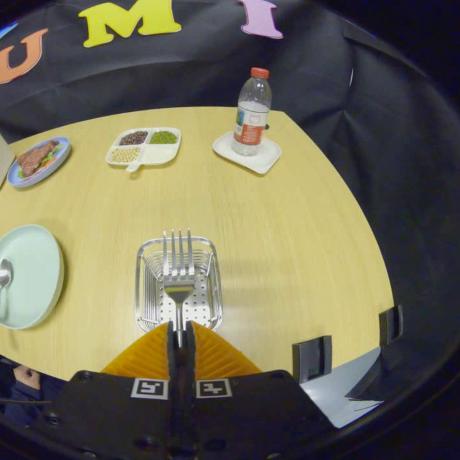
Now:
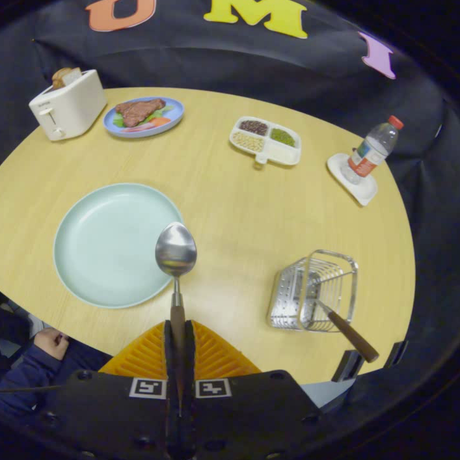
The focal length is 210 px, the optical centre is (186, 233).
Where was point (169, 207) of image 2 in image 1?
[51, 238]
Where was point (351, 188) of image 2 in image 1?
[244, 161]
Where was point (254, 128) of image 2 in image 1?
[133, 139]
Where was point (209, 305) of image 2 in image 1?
[99, 319]
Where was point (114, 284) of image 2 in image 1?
[26, 313]
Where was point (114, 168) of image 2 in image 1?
[18, 215]
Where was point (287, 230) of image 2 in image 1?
[166, 227]
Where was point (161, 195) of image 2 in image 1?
[42, 229]
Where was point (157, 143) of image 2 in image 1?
[49, 182]
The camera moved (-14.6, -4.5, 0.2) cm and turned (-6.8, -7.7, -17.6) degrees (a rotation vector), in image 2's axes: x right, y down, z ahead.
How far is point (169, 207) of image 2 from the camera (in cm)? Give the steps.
Match in image 1: (51, 238)
Lens distortion: too large to triangulate
Depth: about 31.4 cm
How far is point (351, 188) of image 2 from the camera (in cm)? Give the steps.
Match in image 1: (244, 161)
Lens distortion: too large to triangulate
Depth: about 34.8 cm
